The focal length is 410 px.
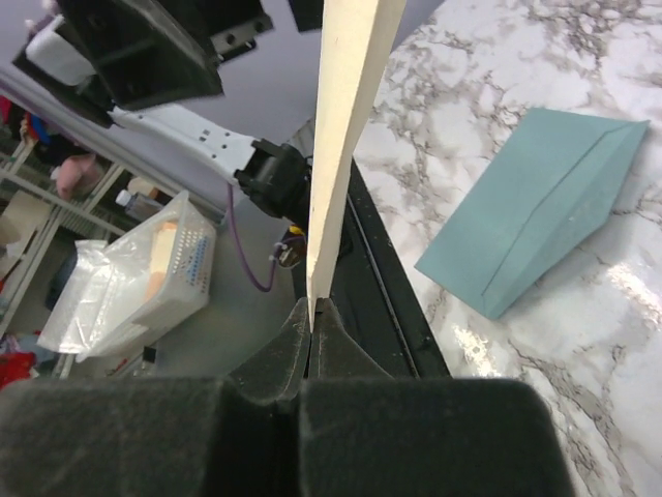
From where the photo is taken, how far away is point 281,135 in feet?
2.750

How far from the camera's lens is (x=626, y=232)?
1.063 ft

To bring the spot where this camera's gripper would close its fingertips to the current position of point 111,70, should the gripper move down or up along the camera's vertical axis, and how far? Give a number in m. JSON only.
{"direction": "up", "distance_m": 0.104}

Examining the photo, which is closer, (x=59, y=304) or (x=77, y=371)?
(x=59, y=304)

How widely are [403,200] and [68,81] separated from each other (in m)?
0.426

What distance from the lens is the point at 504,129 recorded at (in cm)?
46.2

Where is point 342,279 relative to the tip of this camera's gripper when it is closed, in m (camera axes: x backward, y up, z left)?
(-0.384, -0.017, -0.018)

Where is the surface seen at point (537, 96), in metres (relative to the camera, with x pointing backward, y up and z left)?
(-0.451, 0.172, -0.228)

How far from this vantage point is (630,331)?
0.956 feet

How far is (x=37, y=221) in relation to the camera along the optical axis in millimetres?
2322

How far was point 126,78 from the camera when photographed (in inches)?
7.56

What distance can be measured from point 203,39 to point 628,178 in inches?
13.75

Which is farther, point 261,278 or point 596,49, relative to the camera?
point 261,278

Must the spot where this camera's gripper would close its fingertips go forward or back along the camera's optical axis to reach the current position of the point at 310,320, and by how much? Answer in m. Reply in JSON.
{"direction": "back", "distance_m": 0.032}

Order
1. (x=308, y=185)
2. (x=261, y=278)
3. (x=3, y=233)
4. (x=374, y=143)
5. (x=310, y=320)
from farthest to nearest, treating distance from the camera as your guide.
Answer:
(x=3, y=233)
(x=261, y=278)
(x=374, y=143)
(x=308, y=185)
(x=310, y=320)

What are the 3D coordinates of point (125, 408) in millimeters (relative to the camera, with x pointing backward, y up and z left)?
(-33, -13, 17)

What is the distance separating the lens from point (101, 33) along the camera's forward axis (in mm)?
184

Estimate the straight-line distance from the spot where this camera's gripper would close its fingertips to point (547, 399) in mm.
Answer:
250

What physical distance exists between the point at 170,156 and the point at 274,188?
39.7 centimetres

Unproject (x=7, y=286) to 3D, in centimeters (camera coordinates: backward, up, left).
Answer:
(-204.7, -18.1, 166.4)

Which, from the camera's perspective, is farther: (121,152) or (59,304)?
(59,304)

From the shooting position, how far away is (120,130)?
0.742 metres

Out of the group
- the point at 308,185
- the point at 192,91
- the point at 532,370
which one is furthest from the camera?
the point at 308,185

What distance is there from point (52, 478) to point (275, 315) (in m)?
0.579

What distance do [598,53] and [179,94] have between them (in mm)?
446

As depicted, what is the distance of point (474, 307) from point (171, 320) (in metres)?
0.577

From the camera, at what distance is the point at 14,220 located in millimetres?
2286
